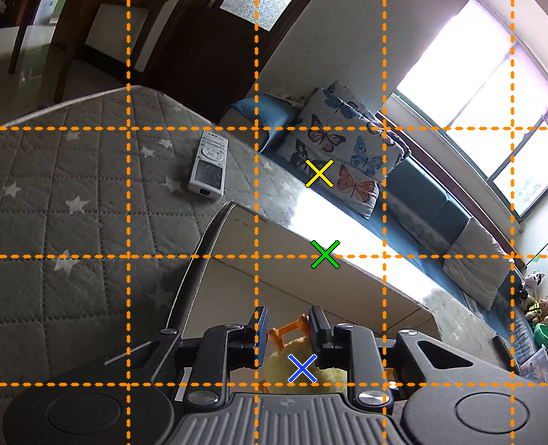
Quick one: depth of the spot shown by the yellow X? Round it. That's 1.5 meters.
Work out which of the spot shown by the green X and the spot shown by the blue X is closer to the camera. Pretty sure it's the spot shown by the blue X.
